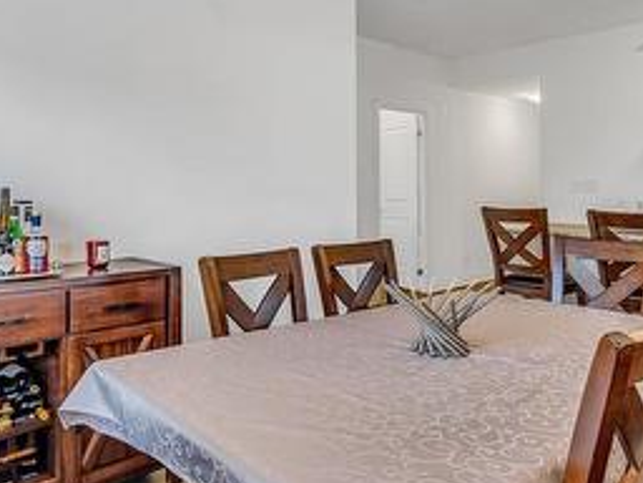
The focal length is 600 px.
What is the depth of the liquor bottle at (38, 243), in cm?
216.0
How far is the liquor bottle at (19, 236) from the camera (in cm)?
216.0
